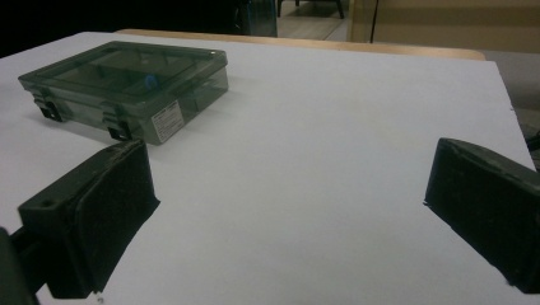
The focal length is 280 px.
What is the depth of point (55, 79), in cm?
30.2
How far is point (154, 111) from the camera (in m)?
0.25
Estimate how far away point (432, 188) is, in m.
0.09
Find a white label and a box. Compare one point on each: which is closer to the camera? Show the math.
White label: at (167, 120), depth ~ 26.8 cm
Box: at (126, 81), depth ~ 30.0 cm
Compare the depths: 26.8 < 30.0
Closer: white label
